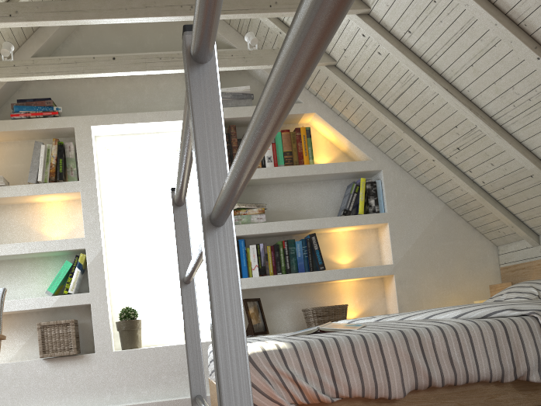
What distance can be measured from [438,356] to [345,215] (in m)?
2.08

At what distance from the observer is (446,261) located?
4.26 meters

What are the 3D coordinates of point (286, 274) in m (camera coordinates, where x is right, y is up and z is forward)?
(0.10, -0.43, 4.08)

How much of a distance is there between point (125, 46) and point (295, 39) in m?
4.32

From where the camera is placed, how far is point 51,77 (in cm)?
356

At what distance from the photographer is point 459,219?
432cm

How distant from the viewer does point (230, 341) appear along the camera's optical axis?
66 cm

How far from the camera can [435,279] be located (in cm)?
422

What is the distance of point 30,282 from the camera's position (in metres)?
4.03

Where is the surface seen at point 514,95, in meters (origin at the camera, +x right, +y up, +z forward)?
(1.04, 0.45, 3.03)

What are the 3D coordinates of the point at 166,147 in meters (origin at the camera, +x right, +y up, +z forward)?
(-0.66, 0.35, 4.41)

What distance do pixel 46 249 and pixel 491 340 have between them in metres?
2.61

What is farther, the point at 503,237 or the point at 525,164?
the point at 503,237

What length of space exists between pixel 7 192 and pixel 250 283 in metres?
1.49

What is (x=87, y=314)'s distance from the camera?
4.05 metres

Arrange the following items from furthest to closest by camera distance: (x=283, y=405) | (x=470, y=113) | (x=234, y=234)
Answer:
1. (x=470, y=113)
2. (x=283, y=405)
3. (x=234, y=234)

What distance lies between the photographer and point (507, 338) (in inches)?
88.6

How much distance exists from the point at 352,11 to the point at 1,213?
2.34 metres

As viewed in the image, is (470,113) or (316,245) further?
(316,245)

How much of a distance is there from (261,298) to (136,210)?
981 mm

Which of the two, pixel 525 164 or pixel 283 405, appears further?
pixel 525 164

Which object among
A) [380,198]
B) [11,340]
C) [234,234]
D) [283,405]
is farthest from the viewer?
[380,198]

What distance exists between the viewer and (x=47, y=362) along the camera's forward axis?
3.76m
